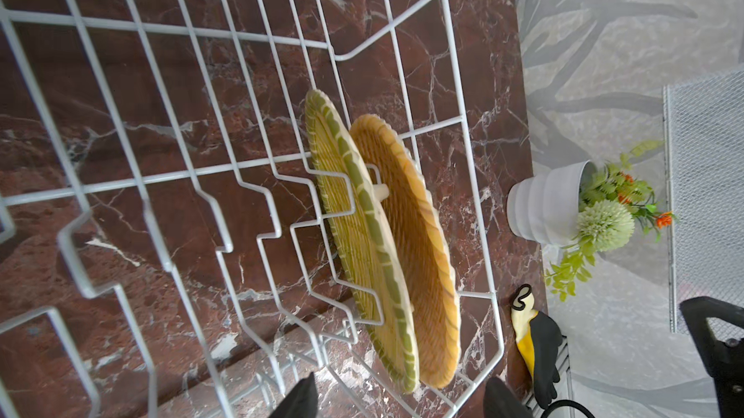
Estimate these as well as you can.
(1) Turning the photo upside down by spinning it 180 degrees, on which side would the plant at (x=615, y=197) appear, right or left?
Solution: left
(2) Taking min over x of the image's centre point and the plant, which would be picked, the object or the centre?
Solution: the centre
